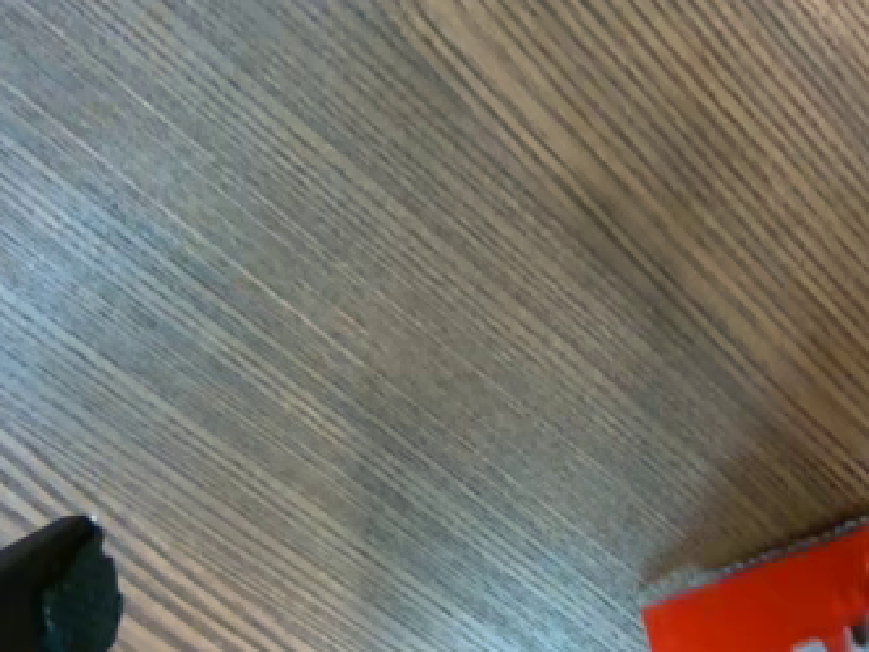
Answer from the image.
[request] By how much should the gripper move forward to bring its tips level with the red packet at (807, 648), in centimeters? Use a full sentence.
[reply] Moving straight along its axis, the tool tip reaches the level of the red packet at (807, 648) after 5.7 centimeters.
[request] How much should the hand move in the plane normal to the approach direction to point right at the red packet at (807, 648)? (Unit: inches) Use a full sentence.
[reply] In the gripper's own frame, pointing the fingers straight at the red packet at (807, 648) calls for a shift of 2.3 inches right and 3.3 inches down.
